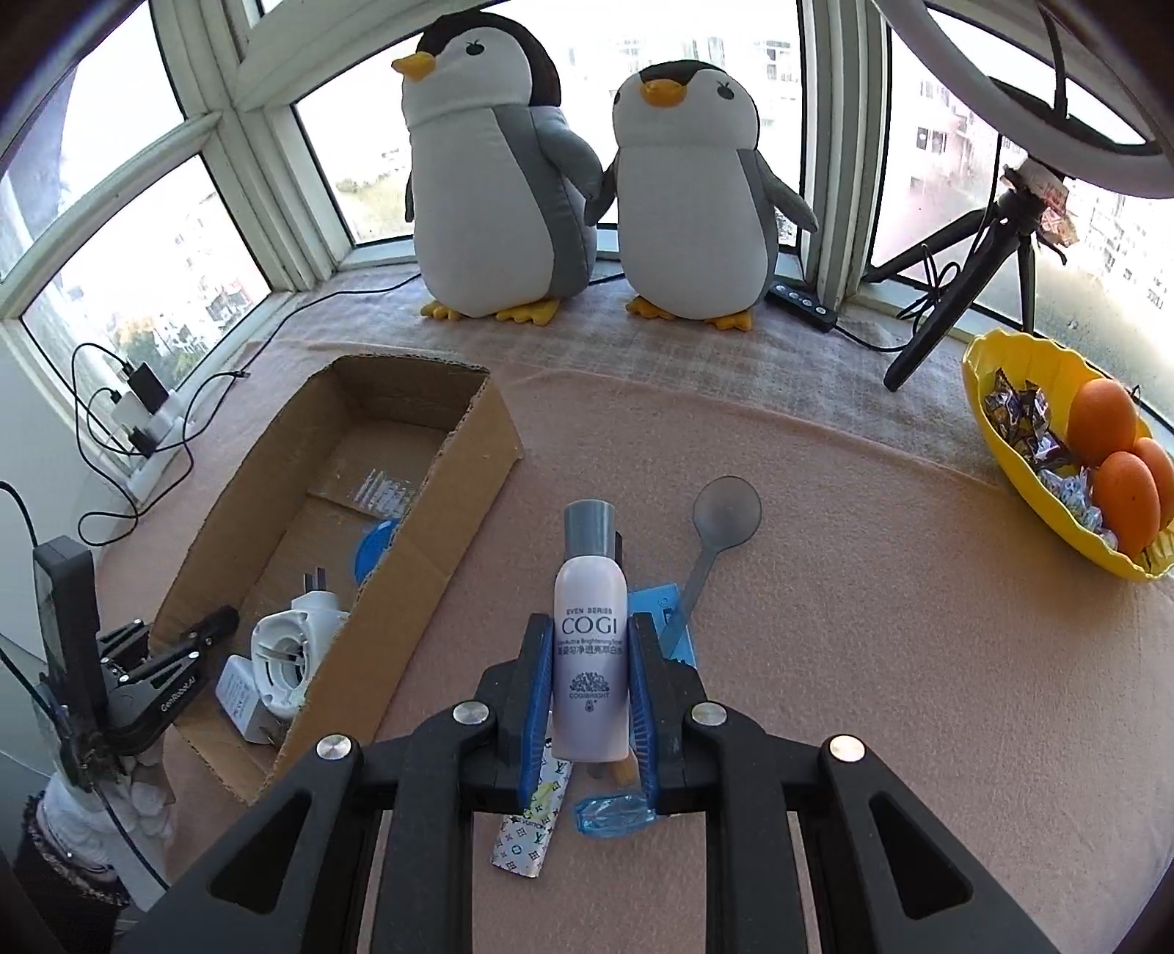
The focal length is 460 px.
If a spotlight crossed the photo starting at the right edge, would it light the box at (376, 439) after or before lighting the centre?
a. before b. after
b
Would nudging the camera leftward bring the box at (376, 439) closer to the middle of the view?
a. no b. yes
b
